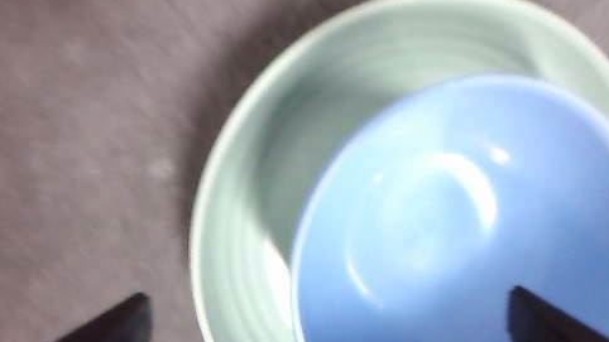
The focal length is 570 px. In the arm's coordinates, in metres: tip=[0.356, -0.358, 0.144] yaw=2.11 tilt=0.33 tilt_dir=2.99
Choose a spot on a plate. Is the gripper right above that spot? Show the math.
Plate: at (259, 206)
Going straight down, the gripper lands at: (294, 242)
Offset right in the picture ≈ -0.006 m
Offset up in the picture ≈ 0.002 m
Picture right, in the arm's axes = (cos(yaw), sin(yaw)) = (cos(2.11), sin(2.11)) = (-0.513, 0.858)
Picture up, in the arm's axes = (-sin(yaw), cos(yaw)) = (-0.858, -0.513)
Move = offset right × picture right + offset up × picture up = -0.006 × (-0.513, 0.858) + 0.002 × (-0.858, -0.513) = (0.001, -0.006) m
New position = tip + move = (0.356, -0.358) + (0.001, -0.006) = (0.357, -0.364) m
Length of the move = √(0.001² + (-0.006)²) = 0.006 m
Lined up (within 0.02 m)? 0.006 < 0.02, so yes
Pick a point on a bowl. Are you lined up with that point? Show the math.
Bowl: at (468, 256)
Going straight down, the gripper lands at: (294, 242)
Offset right in the picture ≈ 0.086 m
Offset up in the picture ≈ -0.024 m
Picture right, in the arm's axes = (cos(yaw), sin(yaw)) = (cos(2.11), sin(2.11)) = (-0.513, 0.858)
Picture up, in the arm's axes = (-sin(yaw), cos(yaw)) = (-0.858, -0.513)
Move = offset right × picture right + offset up × picture up = 0.086 × (-0.513, 0.858) + (-0.024) × (-0.858, -0.513) = (-0.024, 0.086) m
New position = tip + move = (0.356, -0.358) + (-0.024, 0.086) = (0.332, -0.272) m
Length of the move = √((-0.024)² + 0.086²) = 0.089 m
Lined up (within 0.02 m)? 0.089 ≥ 0.02, so no
